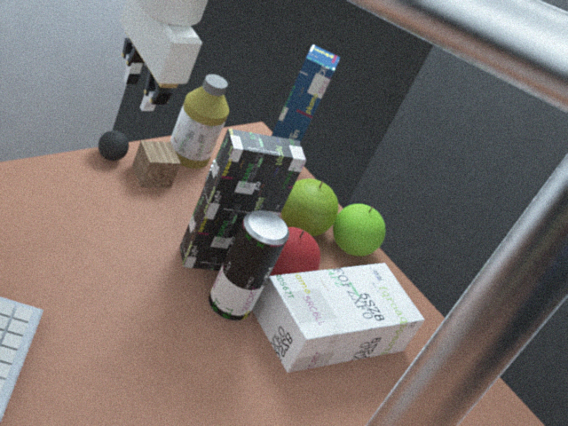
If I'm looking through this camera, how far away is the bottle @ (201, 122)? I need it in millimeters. 1190 mm.
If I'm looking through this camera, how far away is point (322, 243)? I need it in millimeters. 1220 mm.
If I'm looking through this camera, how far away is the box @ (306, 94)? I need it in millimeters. 1231 mm.
